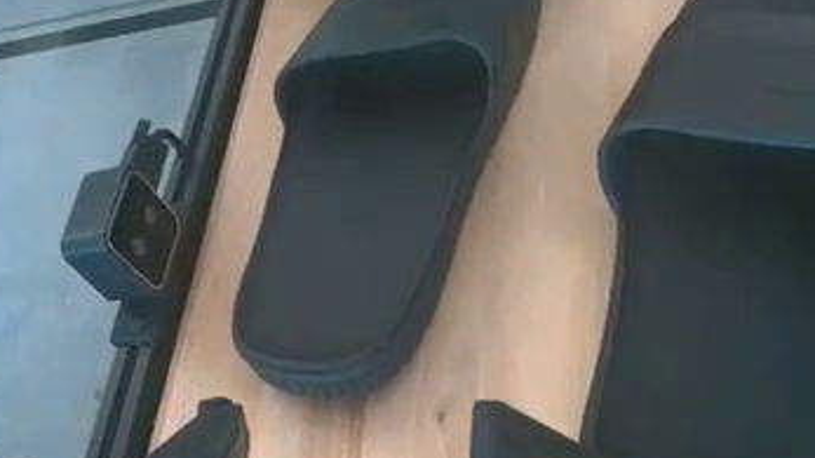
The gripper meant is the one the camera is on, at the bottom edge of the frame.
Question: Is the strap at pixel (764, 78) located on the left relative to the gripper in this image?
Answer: nope

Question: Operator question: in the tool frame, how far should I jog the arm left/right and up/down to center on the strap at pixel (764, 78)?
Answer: right: 14.3 centimetres; up: 4.1 centimetres

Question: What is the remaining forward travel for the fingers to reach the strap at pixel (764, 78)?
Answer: about 16.5 centimetres

